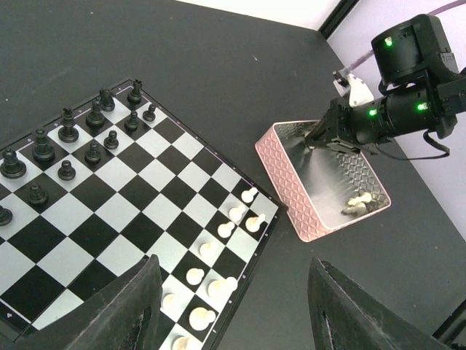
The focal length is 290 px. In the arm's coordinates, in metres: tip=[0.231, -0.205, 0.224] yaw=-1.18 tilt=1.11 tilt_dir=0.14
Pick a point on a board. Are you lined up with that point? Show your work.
Board: at (157, 196)
Spot straight below the gripper: (133, 333)
Offset right in the picture ≈ -0.001 m
Offset up in the picture ≈ 0.134 m
Picture right, in the arm's axes = (cos(yaw), sin(yaw)) = (cos(-1.18), sin(-1.18)) = (0.381, -0.925)
Picture up, in the arm's axes = (-sin(yaw), cos(yaw)) = (0.925, 0.381)
Move = offset right · picture right + offset up · picture up = -0.001 · (0.381, -0.925) + 0.134 · (0.925, 0.381) = (0.124, 0.052) m
New position = tip + move = (0.231, -0.205) + (0.124, 0.052) = (0.355, -0.153) m
Length of the move = √(0.124² + 0.052²) = 0.134 m
Lined up (within 0.02 m)? 0.134 ≥ 0.02, so no
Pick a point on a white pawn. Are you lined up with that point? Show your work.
White pawn: at (253, 222)
Spot straight below the gripper: (133, 333)
Offset right in the picture ≈ 0.112 m
Offset up in the picture ≈ 0.123 m
Picture right, in the arm's axes = (cos(yaw), sin(yaw)) = (cos(-1.18), sin(-1.18)) = (0.381, -0.925)
Picture up, in the arm's axes = (-sin(yaw), cos(yaw)) = (0.925, 0.381)
Move = offset right · picture right + offset up · picture up = 0.112 · (0.381, -0.925) + 0.123 · (0.925, 0.381) = (0.156, -0.057) m
New position = tip + move = (0.231, -0.205) + (0.156, -0.057) = (0.387, -0.262) m
Length of the move = √(0.156² + (-0.057)²) = 0.166 m
Lined up (within 0.02 m)? 0.166 ≥ 0.02, so no
